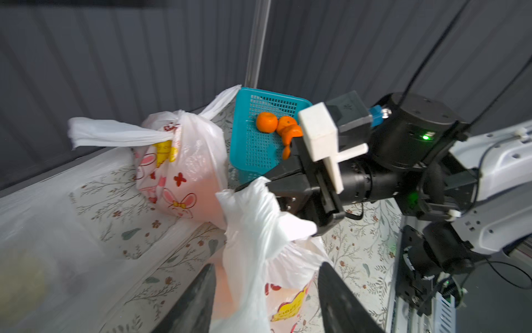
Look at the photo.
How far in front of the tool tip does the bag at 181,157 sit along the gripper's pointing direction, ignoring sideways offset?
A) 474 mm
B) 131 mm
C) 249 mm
C) 249 mm
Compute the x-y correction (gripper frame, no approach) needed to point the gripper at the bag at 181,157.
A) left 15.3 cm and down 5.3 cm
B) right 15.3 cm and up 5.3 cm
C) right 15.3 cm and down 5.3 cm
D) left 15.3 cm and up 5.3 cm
A) left 15.3 cm and down 5.3 cm
